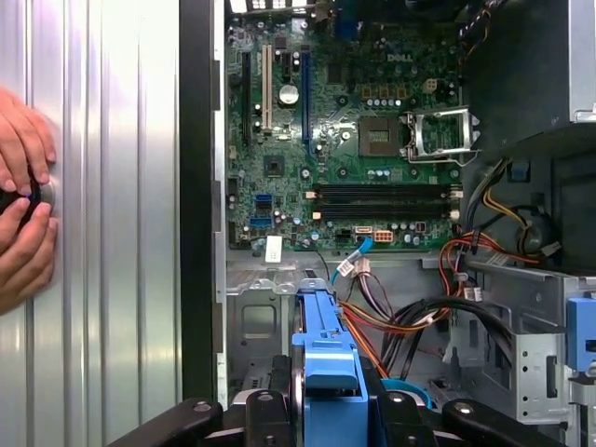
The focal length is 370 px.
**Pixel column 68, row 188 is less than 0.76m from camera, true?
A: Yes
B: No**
A

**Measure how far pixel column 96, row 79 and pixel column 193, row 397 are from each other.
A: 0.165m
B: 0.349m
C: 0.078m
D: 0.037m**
B

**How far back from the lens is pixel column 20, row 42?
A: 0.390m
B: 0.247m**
A

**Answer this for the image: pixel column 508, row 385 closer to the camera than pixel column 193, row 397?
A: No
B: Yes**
A

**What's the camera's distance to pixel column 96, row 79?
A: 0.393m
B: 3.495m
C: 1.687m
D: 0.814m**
A

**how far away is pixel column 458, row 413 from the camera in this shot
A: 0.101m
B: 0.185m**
A

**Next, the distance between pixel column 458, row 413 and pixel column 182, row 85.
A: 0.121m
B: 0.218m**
B

